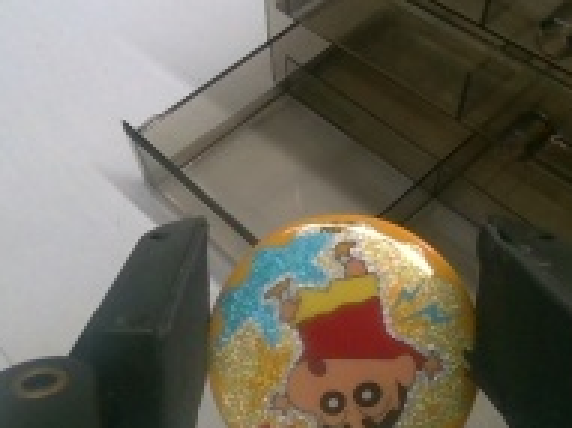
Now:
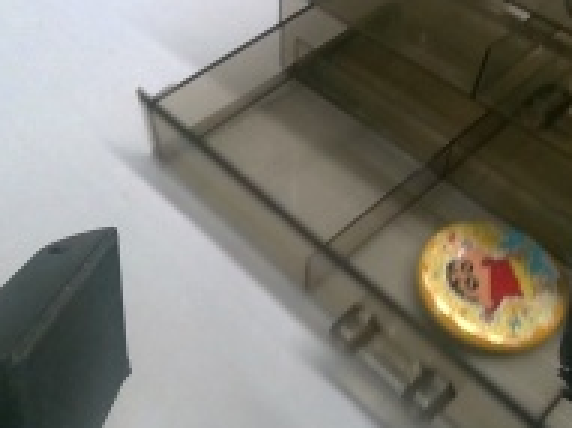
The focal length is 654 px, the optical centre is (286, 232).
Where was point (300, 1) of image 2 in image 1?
[286, 19]
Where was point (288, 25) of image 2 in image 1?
[276, 43]
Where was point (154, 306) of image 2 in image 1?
hidden
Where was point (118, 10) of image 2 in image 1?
[113, 25]
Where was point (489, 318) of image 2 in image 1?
hidden
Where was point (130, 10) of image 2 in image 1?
[125, 25]
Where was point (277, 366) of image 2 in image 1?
hidden
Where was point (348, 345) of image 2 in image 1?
hidden
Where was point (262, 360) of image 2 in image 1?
hidden
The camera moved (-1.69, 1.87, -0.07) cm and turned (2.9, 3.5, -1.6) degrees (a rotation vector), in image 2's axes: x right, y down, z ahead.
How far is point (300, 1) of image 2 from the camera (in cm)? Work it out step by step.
Match in image 1: (286, 19)
Lens distortion: small
With the camera's turn undone = (286, 19) rotated by (-2.9, -3.5, 1.6) degrees = (252, 54)
Parallax in y = 54 - 1 = 53 px
Pixels from centre = 54 - 232 = -178 px
Depth = (focal length * move down - pixels from centre * move ahead) / parallax = (654 * 1.87 - (-178) * (-0.07)) / 53 = (1222.98 - 12.46) / 53 = 1210.52 / 53 = 22.8 cm
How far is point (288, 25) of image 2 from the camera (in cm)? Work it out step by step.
Match in image 1: (276, 43)
Lens distortion: small
With the camera's turn undone = (276, 43) rotated by (-2.9, -3.5, 1.6) degrees = (241, 77)
Parallax in y = 77 - 25 = 52 px
Pixels from centre = 77 - 232 = -155 px
Depth = (focal length * move down - pixels from centre * move ahead) / parallax = (654 * 1.87 - (-155) * (-0.07)) / 52 = (1222.98 - 10.85) / 52 = 1212.13 / 52 = 23.3 cm
